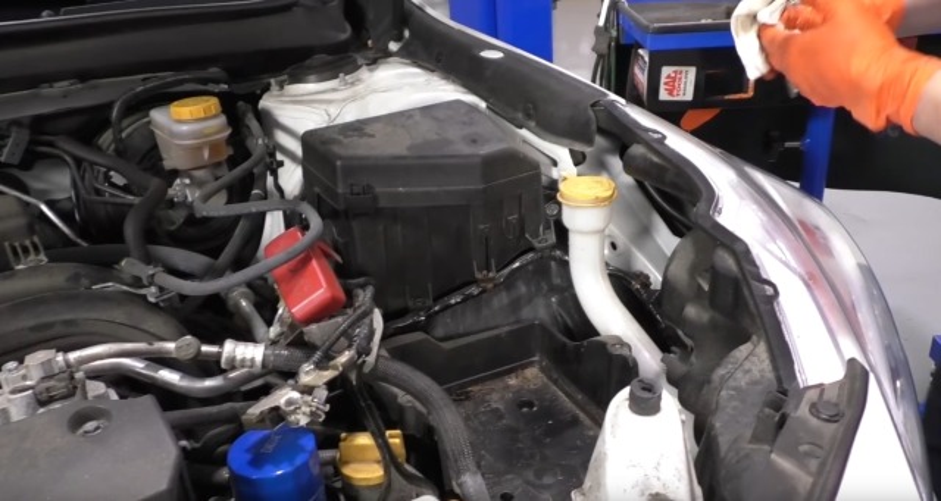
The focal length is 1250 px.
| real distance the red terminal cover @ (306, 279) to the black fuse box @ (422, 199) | 140 mm. |
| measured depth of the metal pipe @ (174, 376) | 982 mm. |
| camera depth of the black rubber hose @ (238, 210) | 1099 mm. |
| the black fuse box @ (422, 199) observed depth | 1114 mm. |
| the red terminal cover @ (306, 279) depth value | 1038 mm. |
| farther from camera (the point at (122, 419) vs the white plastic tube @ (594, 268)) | The white plastic tube @ (594, 268). |
